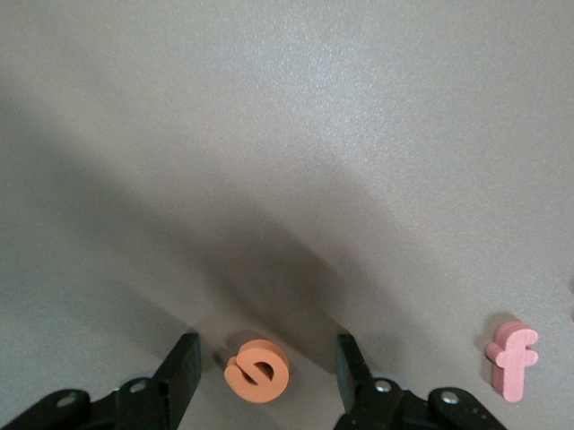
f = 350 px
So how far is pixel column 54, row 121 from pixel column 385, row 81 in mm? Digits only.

129

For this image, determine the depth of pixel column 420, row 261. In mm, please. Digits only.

142

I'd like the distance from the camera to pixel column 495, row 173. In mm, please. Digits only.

135

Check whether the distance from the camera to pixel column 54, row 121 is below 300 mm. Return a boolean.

true

